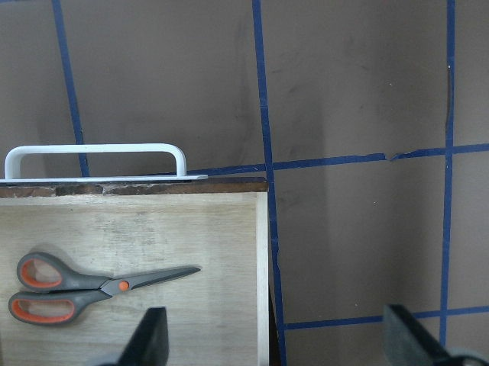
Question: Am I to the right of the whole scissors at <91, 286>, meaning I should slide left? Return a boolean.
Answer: True

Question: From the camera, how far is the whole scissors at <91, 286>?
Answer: Approx. 35.8 cm

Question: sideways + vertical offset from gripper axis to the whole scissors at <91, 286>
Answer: Left 17.0 cm, down 6.5 cm

